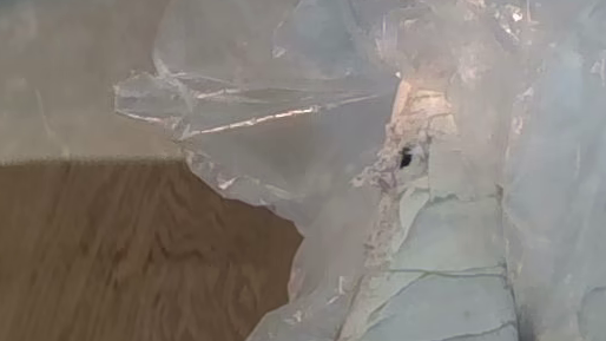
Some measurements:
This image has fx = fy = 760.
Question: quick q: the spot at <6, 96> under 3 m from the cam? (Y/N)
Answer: Y.

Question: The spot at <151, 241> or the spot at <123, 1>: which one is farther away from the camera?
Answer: The spot at <123, 1>.

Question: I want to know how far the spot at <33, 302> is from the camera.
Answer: 0.864 m.

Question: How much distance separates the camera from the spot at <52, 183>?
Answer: 0.945 m.

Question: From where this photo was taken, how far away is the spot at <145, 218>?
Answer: 0.897 m.

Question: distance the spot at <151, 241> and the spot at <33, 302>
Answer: 0.132 m.

